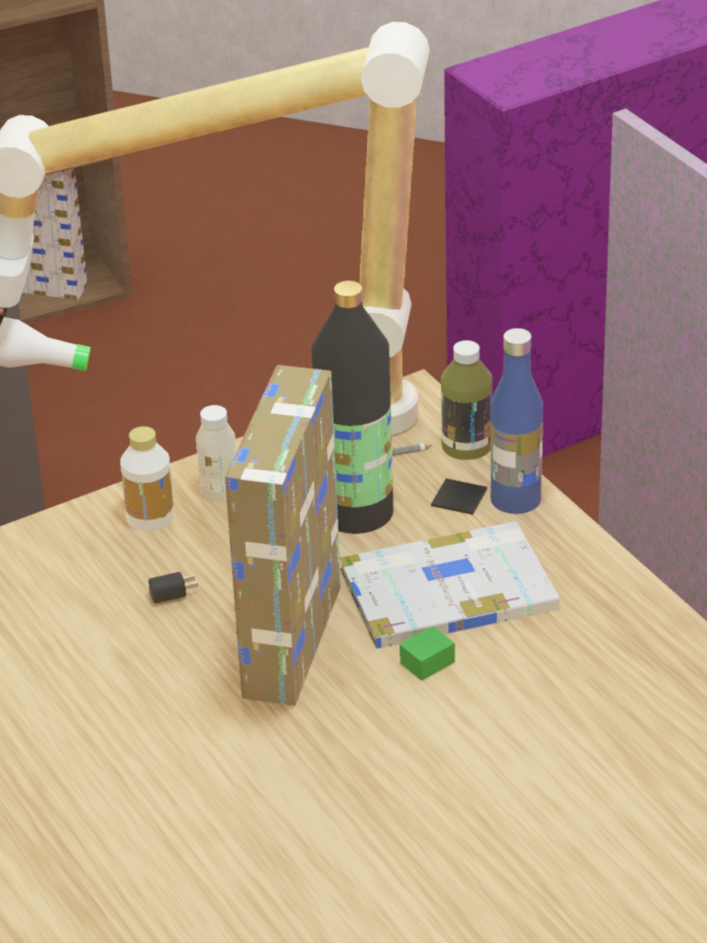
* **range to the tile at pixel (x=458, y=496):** 2.99 meters
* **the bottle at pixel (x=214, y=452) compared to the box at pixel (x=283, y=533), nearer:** The box
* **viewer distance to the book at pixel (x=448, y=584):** 2.85 meters
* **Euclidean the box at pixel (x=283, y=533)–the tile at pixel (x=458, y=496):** 0.46 meters
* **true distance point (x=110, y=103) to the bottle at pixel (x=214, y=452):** 1.92 meters
